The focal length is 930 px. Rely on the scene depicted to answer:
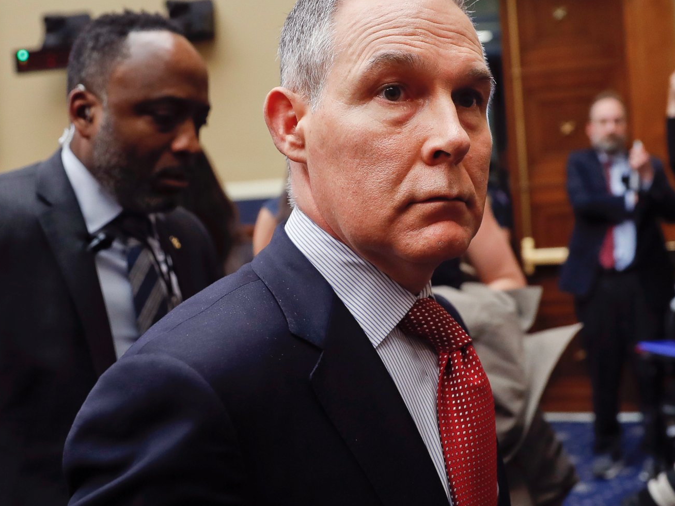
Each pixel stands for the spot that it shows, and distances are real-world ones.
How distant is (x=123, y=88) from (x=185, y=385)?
100 cm

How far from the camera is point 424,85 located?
942 mm

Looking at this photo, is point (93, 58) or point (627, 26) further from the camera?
point (627, 26)

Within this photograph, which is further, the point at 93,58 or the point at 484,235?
the point at 484,235

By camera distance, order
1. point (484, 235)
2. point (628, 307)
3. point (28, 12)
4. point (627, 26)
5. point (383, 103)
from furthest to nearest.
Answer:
point (28, 12), point (627, 26), point (628, 307), point (484, 235), point (383, 103)

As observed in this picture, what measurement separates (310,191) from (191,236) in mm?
965

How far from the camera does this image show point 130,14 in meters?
1.80

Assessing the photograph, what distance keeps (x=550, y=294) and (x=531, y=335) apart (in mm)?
4181

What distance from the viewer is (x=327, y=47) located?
0.96 m

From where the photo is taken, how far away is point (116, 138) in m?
1.66

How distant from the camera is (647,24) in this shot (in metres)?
5.72

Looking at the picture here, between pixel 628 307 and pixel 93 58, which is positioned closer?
pixel 93 58

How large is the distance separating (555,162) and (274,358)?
215 inches

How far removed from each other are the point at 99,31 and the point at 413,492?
120cm

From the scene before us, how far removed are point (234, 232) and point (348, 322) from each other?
7.48 ft

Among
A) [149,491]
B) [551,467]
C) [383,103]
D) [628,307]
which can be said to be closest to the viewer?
[149,491]

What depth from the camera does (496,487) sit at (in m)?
1.08

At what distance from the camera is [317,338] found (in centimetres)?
91

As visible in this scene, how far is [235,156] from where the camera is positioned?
6.76m

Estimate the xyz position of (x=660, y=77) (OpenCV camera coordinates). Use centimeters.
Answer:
(201, -109, 573)

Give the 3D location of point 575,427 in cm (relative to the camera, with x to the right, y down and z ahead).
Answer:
(135, 99, 524)

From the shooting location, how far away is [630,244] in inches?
178

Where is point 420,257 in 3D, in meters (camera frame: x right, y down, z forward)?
(0.08, 0.00, 0.92)
